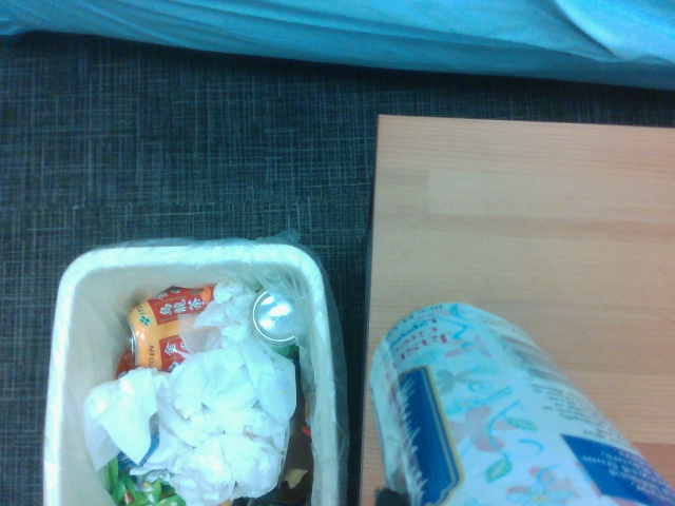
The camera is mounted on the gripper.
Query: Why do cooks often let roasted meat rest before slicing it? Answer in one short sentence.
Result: Resting helps the meat keep more of its juices when it is cut.
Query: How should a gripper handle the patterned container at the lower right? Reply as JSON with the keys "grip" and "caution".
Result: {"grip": "close around its sides with gentle, even pressure", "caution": "avoid squeezing hard, as it may dent or spill"}
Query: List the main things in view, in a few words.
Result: Bin with trash, wooden surface, patterned container, blue fabric, dark floor
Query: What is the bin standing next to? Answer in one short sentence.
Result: The bin is next to a light wooden surface.
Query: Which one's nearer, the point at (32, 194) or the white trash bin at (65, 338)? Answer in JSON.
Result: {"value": "white trash bin at (65, 338)"}
